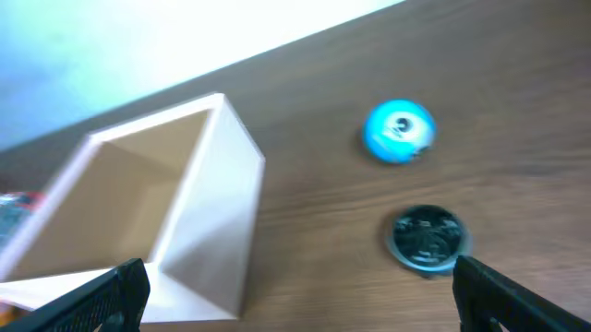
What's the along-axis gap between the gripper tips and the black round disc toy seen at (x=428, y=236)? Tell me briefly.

Approximately 9.9 cm.

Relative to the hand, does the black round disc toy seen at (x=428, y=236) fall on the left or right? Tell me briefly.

Right, as far as I can tell.

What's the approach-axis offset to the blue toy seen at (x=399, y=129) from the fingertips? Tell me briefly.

Approximately 17.3 cm.

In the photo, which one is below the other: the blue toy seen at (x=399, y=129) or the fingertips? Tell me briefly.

The fingertips appear below the blue toy seen at (x=399, y=129) in the photo.

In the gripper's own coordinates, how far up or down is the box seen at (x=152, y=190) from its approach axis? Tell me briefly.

Go 13.5 cm down.

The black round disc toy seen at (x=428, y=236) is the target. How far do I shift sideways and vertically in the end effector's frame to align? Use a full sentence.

Move the gripper 9.5 cm to the right and 6.2 cm down.

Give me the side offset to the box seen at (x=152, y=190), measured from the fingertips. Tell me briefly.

Around 19.8 cm to the left.

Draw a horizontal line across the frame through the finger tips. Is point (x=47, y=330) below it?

Yes.

